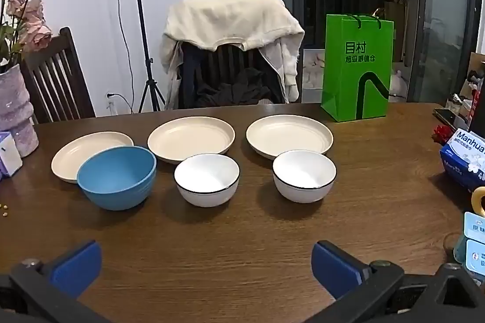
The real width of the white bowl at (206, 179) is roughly 11.3 centimetres.
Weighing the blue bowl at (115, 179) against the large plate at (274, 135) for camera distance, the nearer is the blue bowl.
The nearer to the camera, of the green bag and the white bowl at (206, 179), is the white bowl.
